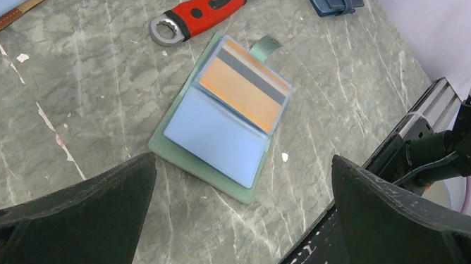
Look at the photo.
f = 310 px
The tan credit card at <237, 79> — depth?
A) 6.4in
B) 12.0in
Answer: B
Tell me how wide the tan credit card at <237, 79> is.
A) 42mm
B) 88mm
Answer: B
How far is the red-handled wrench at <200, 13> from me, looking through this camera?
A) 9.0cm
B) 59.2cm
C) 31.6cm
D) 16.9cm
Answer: C
